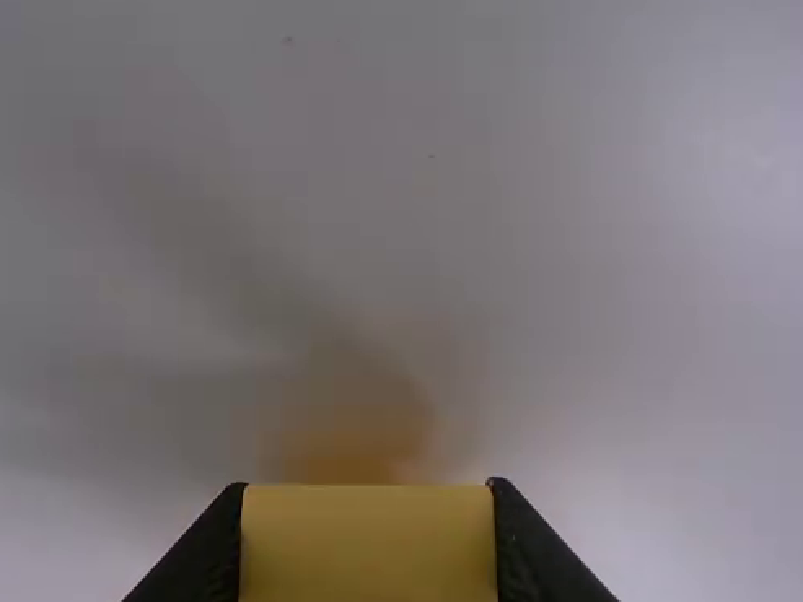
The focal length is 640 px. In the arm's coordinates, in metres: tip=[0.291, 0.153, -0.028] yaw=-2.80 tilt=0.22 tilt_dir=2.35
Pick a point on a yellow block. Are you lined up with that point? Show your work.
Yellow block: at (357, 575)
Where the gripper would land: (366, 516)
Offset right in the image ≈ -0.003 m
Offset up in the image ≈ 0.007 m (as if seen from straight overhead; perspective puts the point's pixel below the landing spot)
Image right, in the arm's axes = (cos(yaw), sin(yaw)) = (cos(-2.80), sin(-2.80)) = (-0.942, -0.335)
Image up, in the arm's axes = (-sin(yaw), cos(yaw)) = (0.335, -0.942)
Move = offset right × image right + offset up × image up = -0.003 × (-0.942, -0.335) + 0.007 × (0.335, -0.942) = (0.005, -0.006) m
Target = tip + move = (0.291, 0.153) + (0.005, -0.006) = (0.296, 0.147) m
Length of the move = √(0.005² + (-0.006)²) = 0.008 m
Lined up (within 0.02 m)? 0.008 < 0.02, so yes
